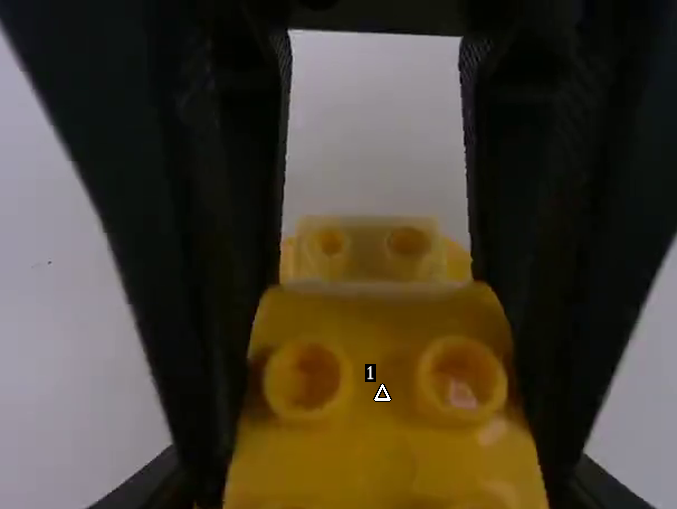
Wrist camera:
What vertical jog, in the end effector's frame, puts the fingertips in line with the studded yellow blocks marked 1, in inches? 1.5 up
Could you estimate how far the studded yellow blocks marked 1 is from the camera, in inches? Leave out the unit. 2.1
